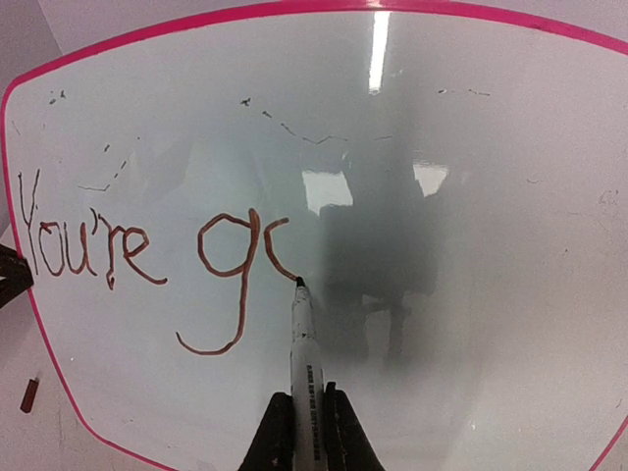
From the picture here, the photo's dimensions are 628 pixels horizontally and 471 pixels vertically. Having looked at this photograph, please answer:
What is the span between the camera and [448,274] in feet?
0.416

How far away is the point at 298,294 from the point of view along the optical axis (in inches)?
5.49

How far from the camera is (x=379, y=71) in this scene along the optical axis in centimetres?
11.0

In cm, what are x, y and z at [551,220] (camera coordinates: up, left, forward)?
(0.6, -9.8, 11.1)

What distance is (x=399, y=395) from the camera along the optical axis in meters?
0.148

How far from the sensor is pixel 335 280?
0.137m

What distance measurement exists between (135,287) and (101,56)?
4.77 inches

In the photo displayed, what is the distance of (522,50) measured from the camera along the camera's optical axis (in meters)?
0.095

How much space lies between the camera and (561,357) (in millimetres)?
125

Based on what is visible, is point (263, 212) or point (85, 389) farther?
point (85, 389)

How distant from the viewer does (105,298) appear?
0.563 feet

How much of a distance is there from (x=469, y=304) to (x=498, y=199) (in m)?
0.045

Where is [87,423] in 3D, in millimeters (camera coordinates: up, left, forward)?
(-173, 203, 232)

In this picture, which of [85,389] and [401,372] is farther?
[85,389]

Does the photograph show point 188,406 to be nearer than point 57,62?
No

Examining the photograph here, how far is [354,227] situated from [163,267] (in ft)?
0.308
